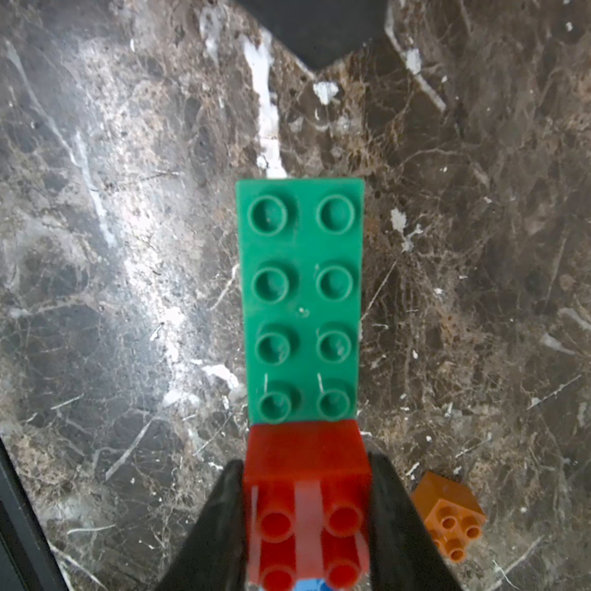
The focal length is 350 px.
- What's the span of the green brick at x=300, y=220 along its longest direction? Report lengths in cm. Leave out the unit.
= 6.0
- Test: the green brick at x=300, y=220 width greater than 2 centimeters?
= Yes
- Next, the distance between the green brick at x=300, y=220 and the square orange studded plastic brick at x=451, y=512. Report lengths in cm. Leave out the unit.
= 18.5
